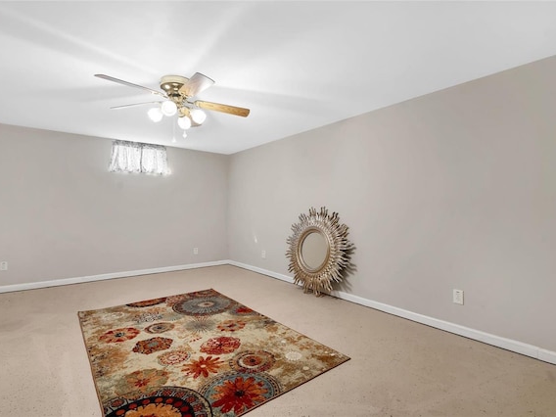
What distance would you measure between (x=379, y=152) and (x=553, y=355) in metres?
2.30

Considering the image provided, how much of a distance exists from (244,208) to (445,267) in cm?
369

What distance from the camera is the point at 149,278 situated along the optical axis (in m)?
4.81

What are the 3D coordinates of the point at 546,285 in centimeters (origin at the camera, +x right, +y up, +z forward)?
(203, -58, 216)

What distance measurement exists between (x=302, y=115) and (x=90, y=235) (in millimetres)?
3743

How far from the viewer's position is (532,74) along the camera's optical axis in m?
2.24

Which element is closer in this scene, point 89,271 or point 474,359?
point 474,359

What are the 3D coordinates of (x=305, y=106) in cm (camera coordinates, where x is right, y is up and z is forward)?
(32, 115, 327)

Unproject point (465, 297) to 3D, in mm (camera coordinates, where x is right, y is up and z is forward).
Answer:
(1694, -800, 2592)

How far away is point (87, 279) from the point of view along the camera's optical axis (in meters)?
4.55

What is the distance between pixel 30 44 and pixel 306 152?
310 centimetres

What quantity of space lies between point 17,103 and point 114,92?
127cm

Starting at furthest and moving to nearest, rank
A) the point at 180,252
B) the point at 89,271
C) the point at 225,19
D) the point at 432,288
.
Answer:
the point at 180,252, the point at 89,271, the point at 432,288, the point at 225,19

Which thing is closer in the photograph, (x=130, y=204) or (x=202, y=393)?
(x=202, y=393)

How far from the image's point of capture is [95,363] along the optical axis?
7.05 ft

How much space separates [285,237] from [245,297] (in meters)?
1.23

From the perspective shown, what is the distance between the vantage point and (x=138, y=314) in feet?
10.4

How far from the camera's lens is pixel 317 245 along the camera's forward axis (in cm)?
396

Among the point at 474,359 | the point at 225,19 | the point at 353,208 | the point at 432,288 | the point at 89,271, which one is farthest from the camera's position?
the point at 89,271

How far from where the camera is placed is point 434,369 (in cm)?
203

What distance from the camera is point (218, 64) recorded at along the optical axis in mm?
2340

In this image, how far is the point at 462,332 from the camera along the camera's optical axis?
2.58 m

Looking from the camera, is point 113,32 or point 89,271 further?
point 89,271
